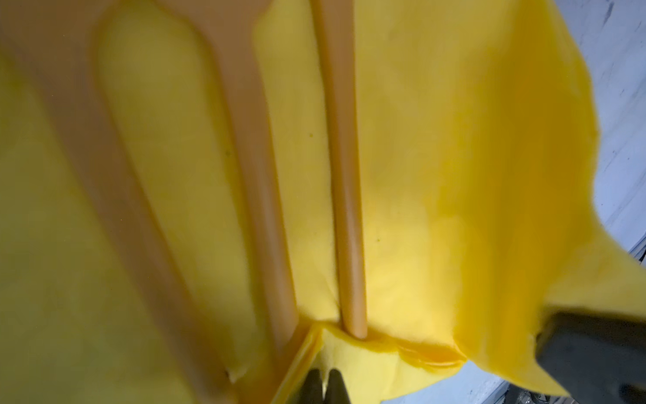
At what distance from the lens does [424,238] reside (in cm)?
10.6

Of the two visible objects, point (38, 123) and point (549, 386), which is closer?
point (38, 123)

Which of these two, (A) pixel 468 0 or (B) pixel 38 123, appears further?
(A) pixel 468 0

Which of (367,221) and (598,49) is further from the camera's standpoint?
(598,49)

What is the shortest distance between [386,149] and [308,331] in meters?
0.06

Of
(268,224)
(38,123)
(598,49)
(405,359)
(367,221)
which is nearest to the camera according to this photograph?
(38,123)

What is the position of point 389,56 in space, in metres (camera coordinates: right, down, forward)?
(0.016, -0.033, 0.073)

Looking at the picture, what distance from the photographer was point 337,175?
0.08 meters

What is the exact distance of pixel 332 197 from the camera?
8.1cm

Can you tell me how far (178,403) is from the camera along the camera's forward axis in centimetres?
7.1

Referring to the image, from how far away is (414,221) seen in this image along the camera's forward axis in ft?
0.33

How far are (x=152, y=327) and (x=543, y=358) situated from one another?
94mm

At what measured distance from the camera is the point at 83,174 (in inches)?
1.88

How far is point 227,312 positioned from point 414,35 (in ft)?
0.26

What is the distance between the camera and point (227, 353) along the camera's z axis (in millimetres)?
76

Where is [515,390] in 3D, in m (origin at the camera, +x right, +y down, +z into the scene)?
(0.189, 0.174, 0.274)

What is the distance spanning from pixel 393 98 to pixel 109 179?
2.56 inches

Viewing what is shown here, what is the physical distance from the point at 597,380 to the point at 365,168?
72mm

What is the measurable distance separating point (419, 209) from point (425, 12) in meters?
0.05

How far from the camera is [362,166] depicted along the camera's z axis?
0.267 ft

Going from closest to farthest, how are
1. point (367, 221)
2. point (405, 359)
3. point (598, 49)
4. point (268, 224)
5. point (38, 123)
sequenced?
point (38, 123), point (268, 224), point (367, 221), point (405, 359), point (598, 49)

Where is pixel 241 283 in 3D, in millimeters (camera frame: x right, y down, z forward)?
(-20, 19, 72)

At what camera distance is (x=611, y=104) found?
0.558 ft
